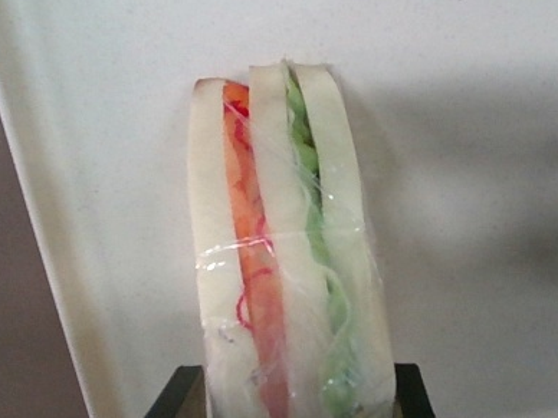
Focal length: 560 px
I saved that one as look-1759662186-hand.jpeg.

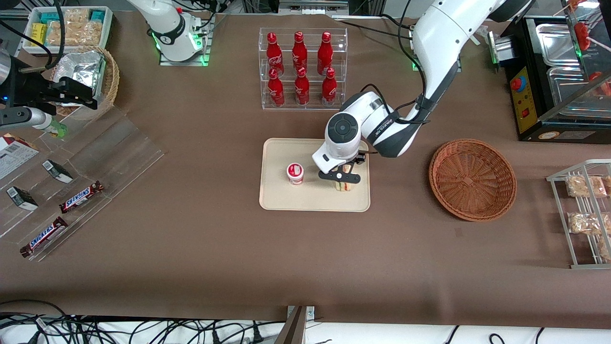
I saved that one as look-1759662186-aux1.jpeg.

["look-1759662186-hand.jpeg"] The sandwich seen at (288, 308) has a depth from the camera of 12.9 cm.
